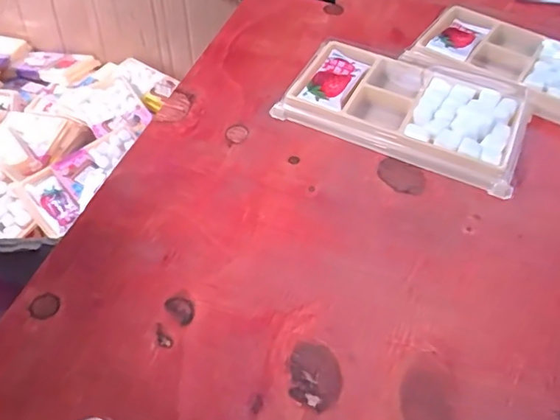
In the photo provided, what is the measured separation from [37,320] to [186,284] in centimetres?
6.1

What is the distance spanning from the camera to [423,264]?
0.757 ft

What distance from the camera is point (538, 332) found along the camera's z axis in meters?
0.211

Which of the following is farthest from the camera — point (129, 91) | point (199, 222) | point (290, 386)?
point (129, 91)

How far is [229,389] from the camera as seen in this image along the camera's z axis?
18.6 centimetres

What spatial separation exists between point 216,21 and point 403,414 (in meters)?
0.496

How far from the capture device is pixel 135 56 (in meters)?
0.661

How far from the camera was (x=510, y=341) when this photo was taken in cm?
20.8

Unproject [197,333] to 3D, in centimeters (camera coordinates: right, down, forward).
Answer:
(-3.3, 5.0, 20.1)

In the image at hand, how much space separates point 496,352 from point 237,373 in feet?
0.351

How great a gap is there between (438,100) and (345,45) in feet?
0.244

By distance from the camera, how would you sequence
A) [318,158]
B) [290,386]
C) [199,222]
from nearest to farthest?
[290,386] < [199,222] < [318,158]

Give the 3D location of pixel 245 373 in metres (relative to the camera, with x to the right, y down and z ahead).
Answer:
(-0.013, 0.063, 0.190)

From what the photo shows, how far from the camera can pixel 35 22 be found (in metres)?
0.677

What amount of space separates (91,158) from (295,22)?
0.263m

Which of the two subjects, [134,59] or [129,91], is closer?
[129,91]

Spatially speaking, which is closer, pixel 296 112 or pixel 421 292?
pixel 421 292

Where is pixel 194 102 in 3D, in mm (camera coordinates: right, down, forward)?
(-51, -65, 295)

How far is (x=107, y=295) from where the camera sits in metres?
0.208

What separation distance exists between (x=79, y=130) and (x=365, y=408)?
1.651 feet

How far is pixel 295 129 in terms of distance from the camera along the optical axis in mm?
284

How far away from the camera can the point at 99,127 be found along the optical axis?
0.548 meters

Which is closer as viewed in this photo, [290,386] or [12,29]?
[290,386]
